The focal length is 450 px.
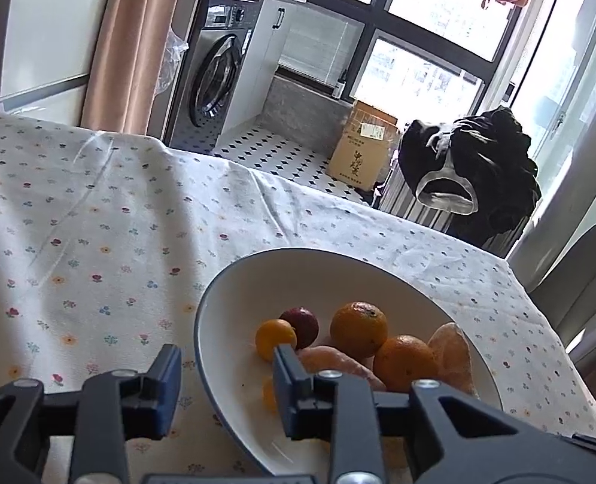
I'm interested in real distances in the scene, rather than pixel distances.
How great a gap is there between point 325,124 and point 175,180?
2.460 meters

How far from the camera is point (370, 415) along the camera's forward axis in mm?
83

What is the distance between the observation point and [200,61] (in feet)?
5.205

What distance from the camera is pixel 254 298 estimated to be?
0.280m

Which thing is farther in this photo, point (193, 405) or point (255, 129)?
point (255, 129)

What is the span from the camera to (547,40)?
1761 millimetres

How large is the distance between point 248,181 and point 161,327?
0.232 meters

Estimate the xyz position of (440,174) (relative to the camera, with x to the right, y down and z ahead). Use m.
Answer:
(0.402, -0.187, 1.198)

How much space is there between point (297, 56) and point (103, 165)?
8.541 ft

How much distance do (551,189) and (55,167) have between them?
134.9 cm

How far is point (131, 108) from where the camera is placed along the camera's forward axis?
1.188m

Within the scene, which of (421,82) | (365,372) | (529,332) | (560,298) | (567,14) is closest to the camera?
(365,372)

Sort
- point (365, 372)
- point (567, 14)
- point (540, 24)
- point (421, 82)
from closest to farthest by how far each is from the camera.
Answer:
point (365, 372)
point (567, 14)
point (540, 24)
point (421, 82)

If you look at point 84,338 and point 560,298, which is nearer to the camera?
point 84,338

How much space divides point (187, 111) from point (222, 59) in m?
0.282

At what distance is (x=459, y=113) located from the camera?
264.2 centimetres

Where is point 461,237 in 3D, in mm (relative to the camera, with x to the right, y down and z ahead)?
(478, -15, 1240)

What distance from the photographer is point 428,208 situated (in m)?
1.297

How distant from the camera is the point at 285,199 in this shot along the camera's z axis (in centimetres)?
46.5

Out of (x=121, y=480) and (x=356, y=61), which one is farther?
(x=356, y=61)

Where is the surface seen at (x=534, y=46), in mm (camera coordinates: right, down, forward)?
(1226, -966, 1861)

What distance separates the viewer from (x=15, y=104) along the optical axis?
2.574 ft

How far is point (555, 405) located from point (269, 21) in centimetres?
224.5
